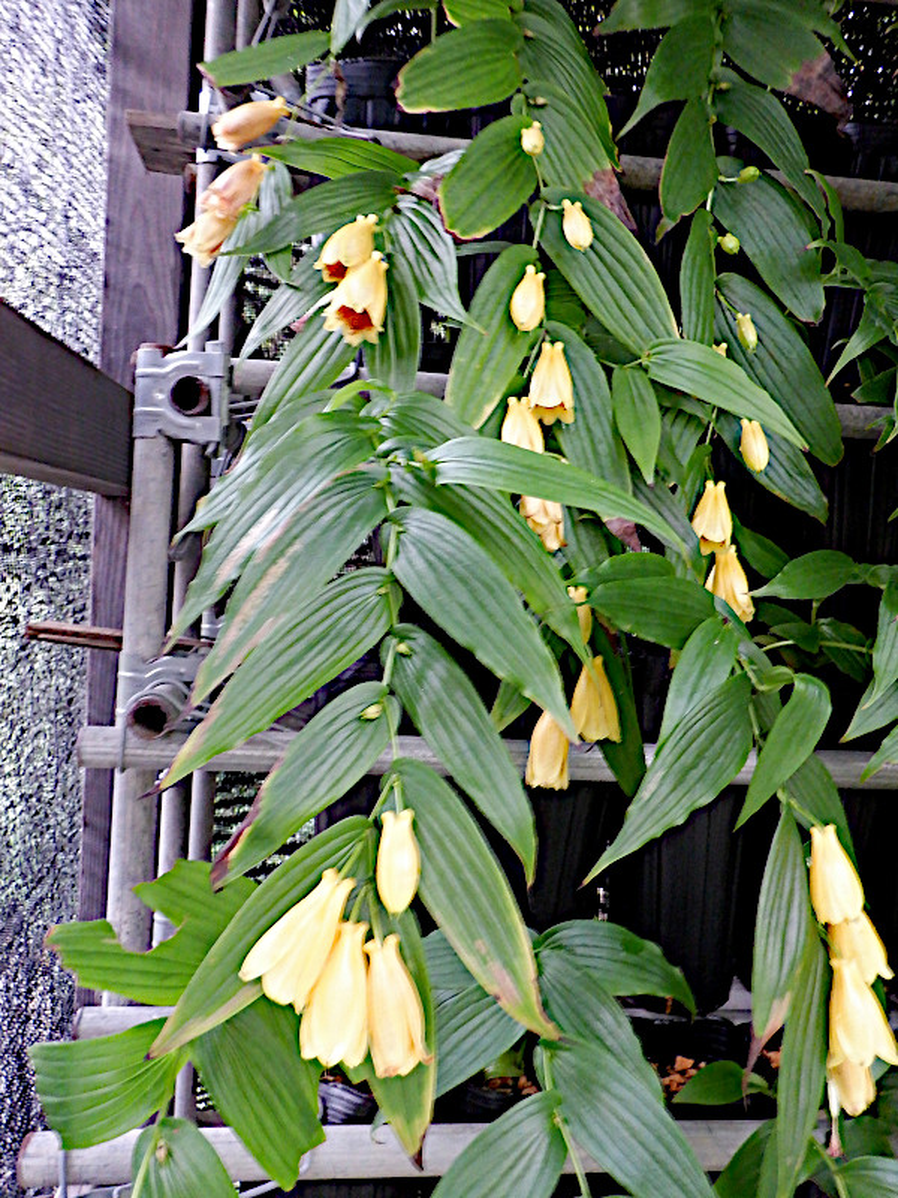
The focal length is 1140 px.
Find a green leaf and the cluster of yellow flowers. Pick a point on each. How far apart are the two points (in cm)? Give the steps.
Green leaf: pixel (472, 896), depth ~ 38.6 cm
Cluster of yellow flowers: pixel (350, 968), depth ~ 38.0 cm
Gap across the image ~ 4.6 cm
Depth gap = 38.6 - 38.0 = 0.6 cm
Distance = sqrt(gap across the image**2 + depth gap**2) = sqrt(4.6**2 + 0.6**2) = 4.6 cm
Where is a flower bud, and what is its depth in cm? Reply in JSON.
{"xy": [397, 861], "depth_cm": 38.3}
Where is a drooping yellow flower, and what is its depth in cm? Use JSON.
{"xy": [338, 1004], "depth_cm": 37.8}
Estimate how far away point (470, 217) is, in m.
0.549
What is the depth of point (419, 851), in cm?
39.4
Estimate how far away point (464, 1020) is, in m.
0.566
